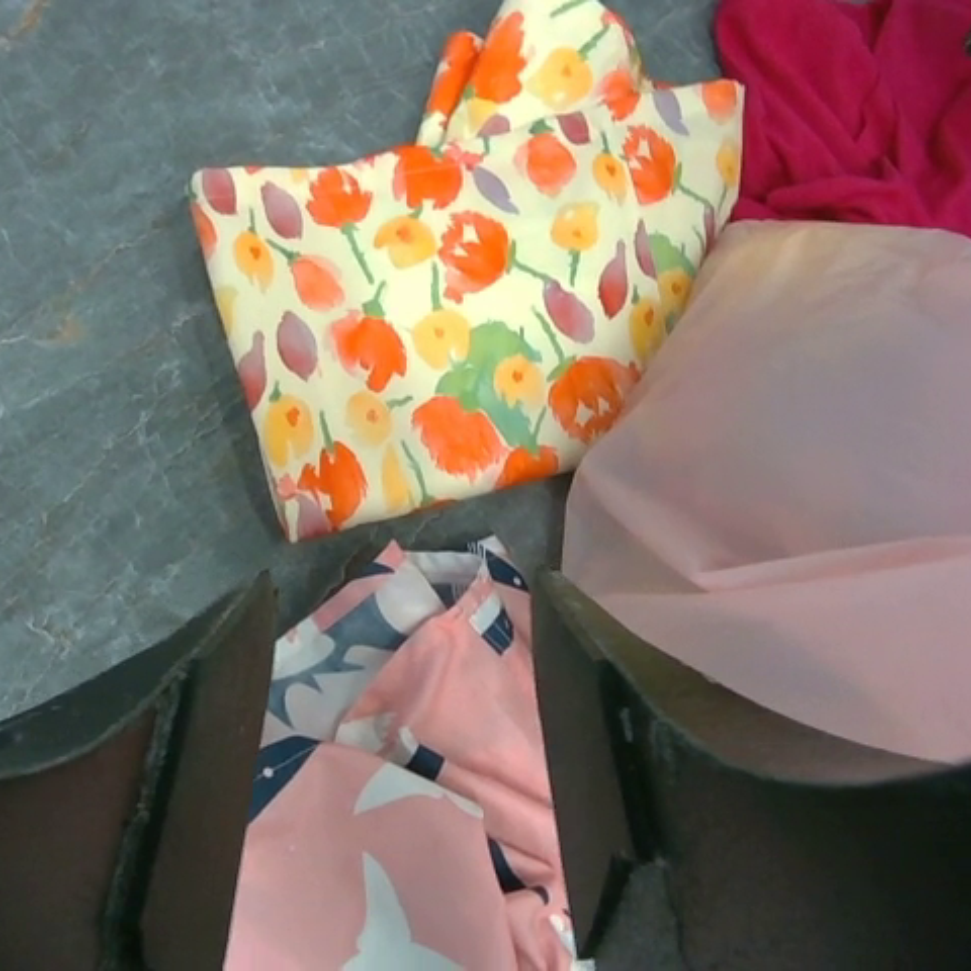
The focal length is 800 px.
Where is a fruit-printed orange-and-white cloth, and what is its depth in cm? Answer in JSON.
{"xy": [446, 304], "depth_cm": 38.6}
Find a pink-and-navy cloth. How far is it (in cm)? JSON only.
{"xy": [405, 850], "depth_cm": 30.3}
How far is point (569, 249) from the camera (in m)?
0.398
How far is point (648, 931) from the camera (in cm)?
7.8
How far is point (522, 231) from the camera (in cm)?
39.7
